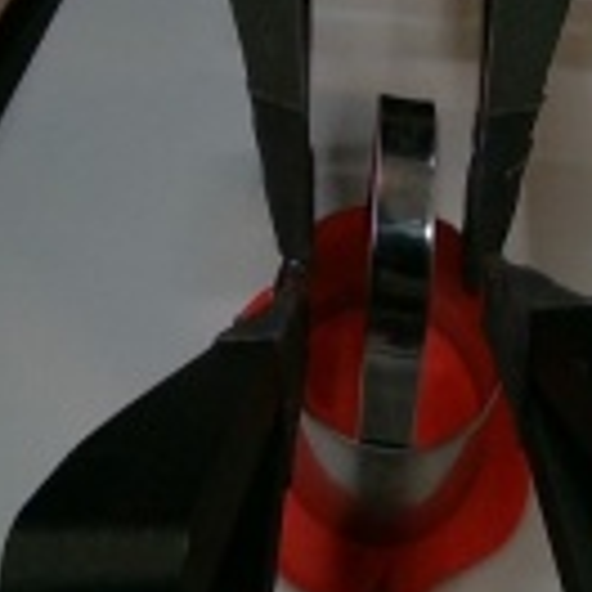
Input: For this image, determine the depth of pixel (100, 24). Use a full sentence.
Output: From the lens, pixel (100, 24) is about 29.1cm away.
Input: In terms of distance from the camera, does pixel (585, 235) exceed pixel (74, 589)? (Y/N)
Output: Y.
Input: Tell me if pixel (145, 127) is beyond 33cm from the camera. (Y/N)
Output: N.
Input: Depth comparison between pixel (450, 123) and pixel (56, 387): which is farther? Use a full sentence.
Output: Comparing how far pixel (450, 123) and pixel (56, 387) are from the camera, the farther is pixel (450, 123).
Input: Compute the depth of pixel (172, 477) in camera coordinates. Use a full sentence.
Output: Pixel (172, 477) is at a depth of 8.4cm.
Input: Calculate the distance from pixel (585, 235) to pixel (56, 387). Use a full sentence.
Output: In the real scene, pixel (585, 235) and pixel (56, 387) are separated by 16.5cm, point to point.
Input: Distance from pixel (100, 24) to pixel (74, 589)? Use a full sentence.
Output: From pixel (74, 589) to pixel (100, 24) it is 24.7cm.
